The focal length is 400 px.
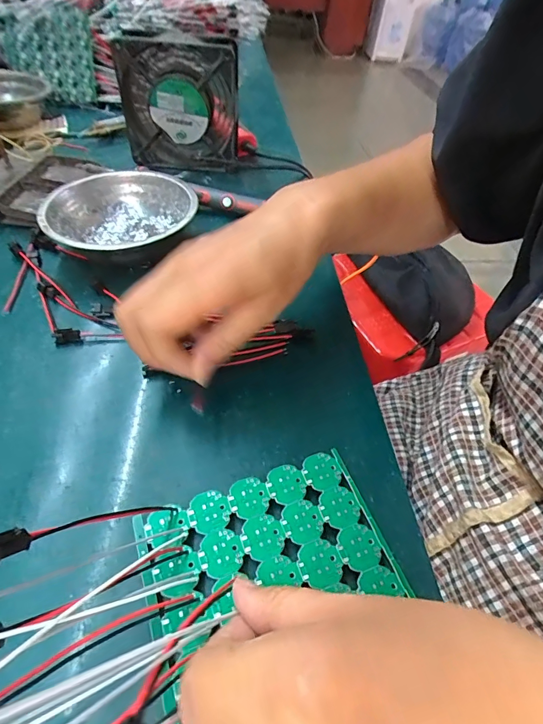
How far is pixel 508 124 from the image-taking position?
0.235 meters

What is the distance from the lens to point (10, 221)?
36.6cm

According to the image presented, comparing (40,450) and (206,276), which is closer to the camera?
(206,276)

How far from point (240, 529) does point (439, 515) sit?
5.63 inches

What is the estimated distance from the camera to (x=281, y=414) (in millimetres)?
268

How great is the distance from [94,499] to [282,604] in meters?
0.120

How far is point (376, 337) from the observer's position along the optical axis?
0.630 metres

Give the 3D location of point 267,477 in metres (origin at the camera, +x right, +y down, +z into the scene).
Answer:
(-0.002, 0.065, 0.224)

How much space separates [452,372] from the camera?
0.350m

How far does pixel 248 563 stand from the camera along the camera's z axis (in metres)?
0.198

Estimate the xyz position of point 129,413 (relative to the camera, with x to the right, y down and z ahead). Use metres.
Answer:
(-0.091, 0.033, 0.254)

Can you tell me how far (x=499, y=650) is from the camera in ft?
0.351

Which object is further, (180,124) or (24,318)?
(180,124)

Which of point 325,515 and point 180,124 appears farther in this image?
point 180,124

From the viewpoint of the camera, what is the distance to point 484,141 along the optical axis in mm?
247

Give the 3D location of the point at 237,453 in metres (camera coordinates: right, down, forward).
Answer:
(-0.021, 0.056, 0.242)

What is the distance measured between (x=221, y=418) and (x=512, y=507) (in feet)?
0.611

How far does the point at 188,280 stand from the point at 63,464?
0.427ft

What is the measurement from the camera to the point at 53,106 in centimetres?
54.1

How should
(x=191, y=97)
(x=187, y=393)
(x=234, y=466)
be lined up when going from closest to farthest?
(x=234, y=466) < (x=187, y=393) < (x=191, y=97)

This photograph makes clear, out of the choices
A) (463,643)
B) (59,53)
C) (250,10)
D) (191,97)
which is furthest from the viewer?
(250,10)

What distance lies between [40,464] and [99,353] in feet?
0.283

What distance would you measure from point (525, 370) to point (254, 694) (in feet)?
0.639
